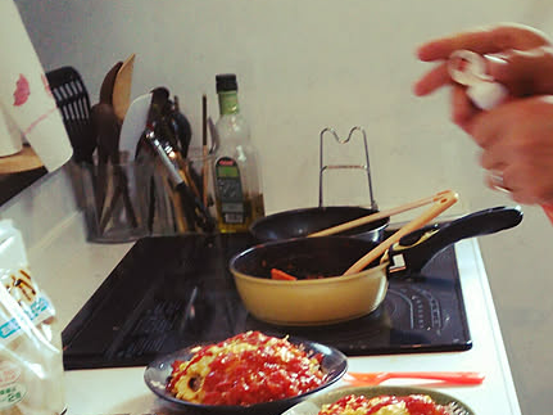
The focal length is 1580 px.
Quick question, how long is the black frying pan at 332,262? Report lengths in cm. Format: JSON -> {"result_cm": 33}
